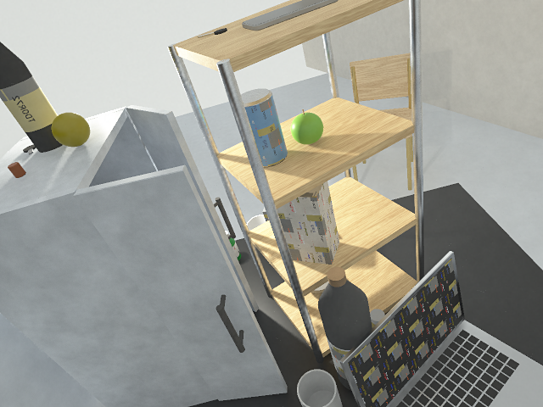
the ball seen at (70, 129) camera range	22.9 inches
lens-to-surface at (419, 312) distance	27.0 inches
3D distance between the can seen at (265, 125) and the box seen at (310, 226)	8.0 inches
deeper of the can seen at (265, 125) and the surface at (131, 108)	the surface at (131, 108)
range the ball seen at (70, 129) to the bottle seen at (343, 316)	21.2 inches
